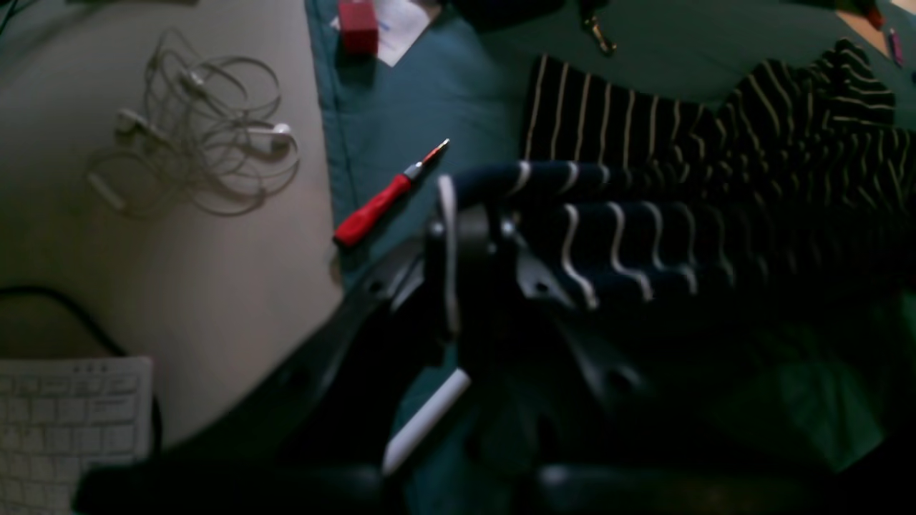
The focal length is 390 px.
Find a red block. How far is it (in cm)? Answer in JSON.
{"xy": [358, 25], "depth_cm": 34.3}
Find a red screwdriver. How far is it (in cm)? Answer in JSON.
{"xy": [386, 196], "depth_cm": 32.6}
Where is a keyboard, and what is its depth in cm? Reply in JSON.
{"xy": [72, 422], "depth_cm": 24.1}
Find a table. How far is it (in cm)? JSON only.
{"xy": [401, 107], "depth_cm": 36.3}
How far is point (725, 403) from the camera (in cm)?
36.4
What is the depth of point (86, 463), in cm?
23.9
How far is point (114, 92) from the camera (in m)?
0.307
